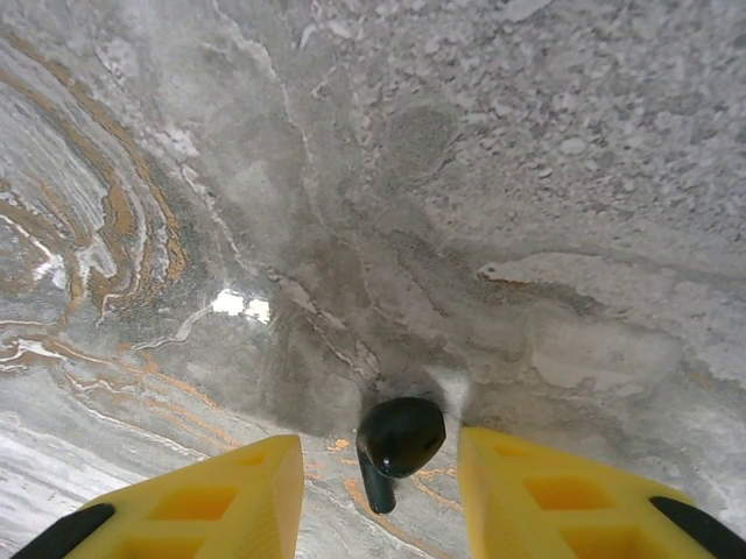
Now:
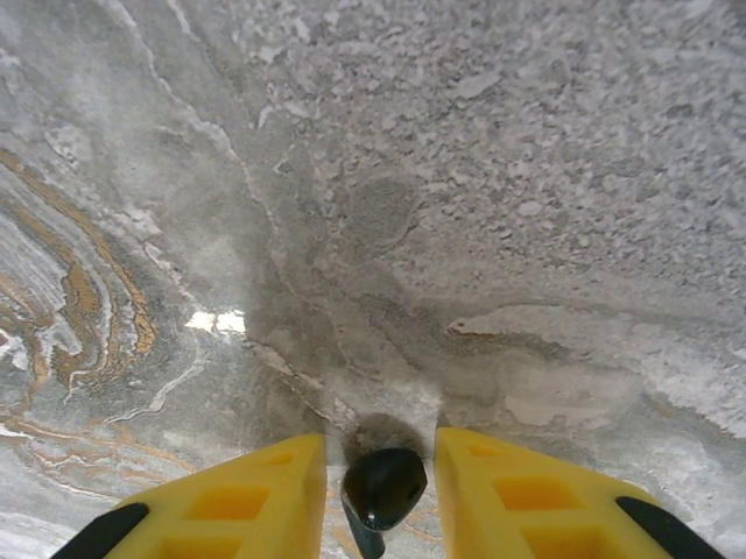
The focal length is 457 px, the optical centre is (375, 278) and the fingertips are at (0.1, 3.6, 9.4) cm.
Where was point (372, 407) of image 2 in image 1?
[394, 353]
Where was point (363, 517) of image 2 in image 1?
[377, 462]
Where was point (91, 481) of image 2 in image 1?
[116, 408]
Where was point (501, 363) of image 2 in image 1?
[531, 316]
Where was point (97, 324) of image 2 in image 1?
[132, 246]
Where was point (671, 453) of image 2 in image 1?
[708, 431]
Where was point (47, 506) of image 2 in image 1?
[75, 429]
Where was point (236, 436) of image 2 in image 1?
[256, 373]
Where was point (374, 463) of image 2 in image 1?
[391, 412]
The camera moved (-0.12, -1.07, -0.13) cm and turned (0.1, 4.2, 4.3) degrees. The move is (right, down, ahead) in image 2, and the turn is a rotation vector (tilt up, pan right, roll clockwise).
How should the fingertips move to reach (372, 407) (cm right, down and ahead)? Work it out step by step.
Match in image 1: (394, 353)
Lens distortion: small
Without the rotation = (394, 353) rotated by (-0.1, -4.2, -4.3) degrees = (366, 353)
Shift in y = 353 - 407 = -54 px
Pixels from centre = 353 - 278 = 75 px
Depth = (focal length * move down - pixels from centre * move ahead) / shift = (457 * (-1.07) - 75 * (-0.13)) / (-54) = (-488.99 - (-9.75)) / (-54) = -479.24 / (-54) = 8.9 cm
Right of the camera = (x - centre x) * depth / focal length = (372 - 375) * 8.9 / 457 = -0.1 cm
Down from the camera = (y - centre y) * depth / focal length = (407 - 278) * 8.9 / 457 = 2.5 cm
From the fingertips = (right, down, depth) - fingertips = (-0.1, 2.5, 8.9) - (0.1, 3.6, 9.4) = (-0.2, -1.1, -0.5) cm
Between the fingers? maybe
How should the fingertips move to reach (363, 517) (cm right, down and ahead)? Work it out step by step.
Match in image 1: (377, 462)
Lens distortion: small
Without the rotation = (377, 462) rotated by (-0.1, -4.2, -4.3) degrees = (357, 464)
Shift in y = 464 - 517 = -53 px
Pixels from centre = 464 - 278 = 186 px
Depth = (focal length * move down - pixels from centre * move ahead) / shift = (457 * (-1.07) - 186 * (-0.13)) / (-53) = (-488.99 - (-24.18)) / (-53) = -464.81 / (-53) = 8.8 cm
Right of the camera = (x - centre x) * depth / focal length = (363 - 375) * 8.8 / 457 = -0.2 cm
Down from the camera = (y - centre y) * depth / focal length = (517 - 278) * 8.8 / 457 = 4.6 cm
From the fingertips = (right, down, depth) - fingertips = (-0.2, 4.6, 8.8) - (0.1, 3.6, 9.4) = (-0.3, 1.0, -0.6) cm
Between the fingers? yes
